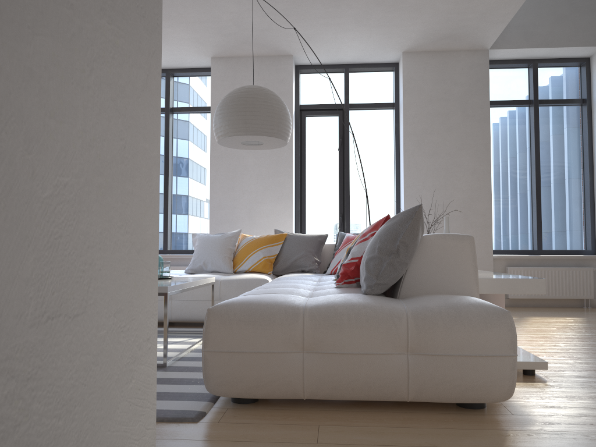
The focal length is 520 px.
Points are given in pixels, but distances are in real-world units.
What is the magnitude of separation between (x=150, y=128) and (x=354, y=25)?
216 inches

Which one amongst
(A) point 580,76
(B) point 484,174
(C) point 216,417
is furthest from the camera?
(A) point 580,76

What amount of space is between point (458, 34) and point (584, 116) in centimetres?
204

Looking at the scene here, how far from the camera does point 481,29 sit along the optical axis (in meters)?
5.49

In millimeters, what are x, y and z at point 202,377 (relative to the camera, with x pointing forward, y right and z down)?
(2558, -474, 763)

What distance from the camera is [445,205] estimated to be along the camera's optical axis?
19.6ft

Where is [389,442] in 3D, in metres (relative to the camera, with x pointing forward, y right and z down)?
(1.72, 0.30, 0.73)

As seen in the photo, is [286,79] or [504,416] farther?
[286,79]

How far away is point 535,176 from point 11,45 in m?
6.78

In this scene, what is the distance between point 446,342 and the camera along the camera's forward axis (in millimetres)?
2007

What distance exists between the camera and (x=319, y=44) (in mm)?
5893

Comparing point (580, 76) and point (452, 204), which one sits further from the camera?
point (580, 76)

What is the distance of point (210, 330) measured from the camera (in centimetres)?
209

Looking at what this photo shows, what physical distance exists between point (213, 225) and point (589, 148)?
4.61 metres

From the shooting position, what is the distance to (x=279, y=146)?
406 cm

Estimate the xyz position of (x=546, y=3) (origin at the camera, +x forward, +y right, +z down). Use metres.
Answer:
(6.02, 2.90, -2.57)

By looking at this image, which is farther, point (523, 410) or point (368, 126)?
point (368, 126)

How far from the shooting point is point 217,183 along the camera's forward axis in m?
6.20

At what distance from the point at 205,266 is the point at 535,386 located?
10.5 feet

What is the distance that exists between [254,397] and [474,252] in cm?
126

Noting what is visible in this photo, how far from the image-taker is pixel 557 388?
2.40m

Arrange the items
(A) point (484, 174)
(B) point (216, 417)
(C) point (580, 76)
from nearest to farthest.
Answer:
(B) point (216, 417) < (A) point (484, 174) < (C) point (580, 76)

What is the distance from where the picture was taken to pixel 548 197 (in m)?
6.35
